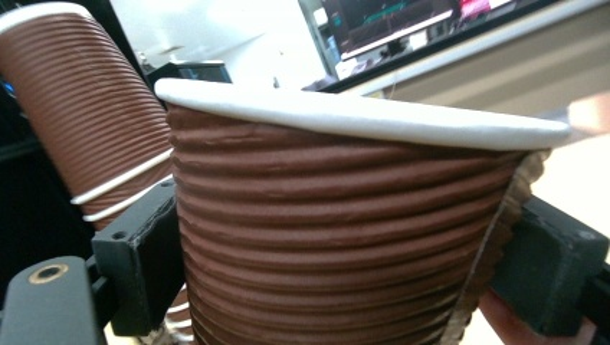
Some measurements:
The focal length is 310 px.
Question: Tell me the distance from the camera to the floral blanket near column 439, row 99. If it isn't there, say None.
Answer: None

Question: So how far is the spot at column 583, row 151 from the spot at column 135, row 154?
Answer: Roughly 482 mm.

Question: I need the actual distance from the spot at column 530, row 318 to the cup near column 346, row 237, not the on-screen one. If it isn't there, say None.
Answer: I get 52 mm.

Question: is the spot at column 68, row 76 closer than 110 mm to the camera
Answer: no

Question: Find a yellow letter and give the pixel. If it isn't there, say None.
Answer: None

